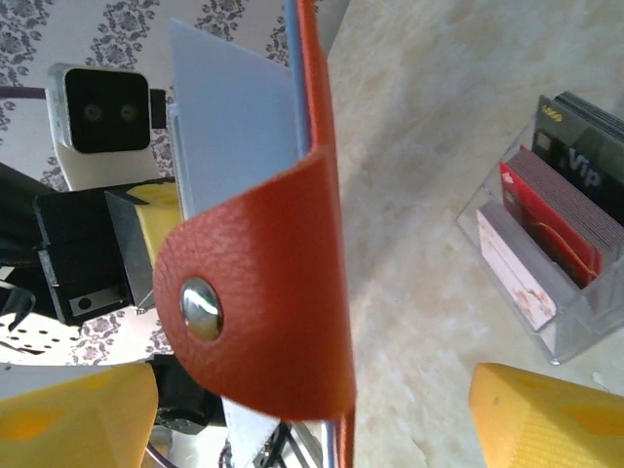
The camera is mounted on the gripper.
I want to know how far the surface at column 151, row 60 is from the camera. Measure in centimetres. approximately 68.0 centimetres
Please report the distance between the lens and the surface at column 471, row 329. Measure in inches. approximately 11.6 inches
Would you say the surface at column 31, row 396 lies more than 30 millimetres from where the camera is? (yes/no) yes
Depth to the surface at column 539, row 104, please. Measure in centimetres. approximately 22.4 centimetres
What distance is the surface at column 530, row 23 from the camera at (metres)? approximately 0.340 metres
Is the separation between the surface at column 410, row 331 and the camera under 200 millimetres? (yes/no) no
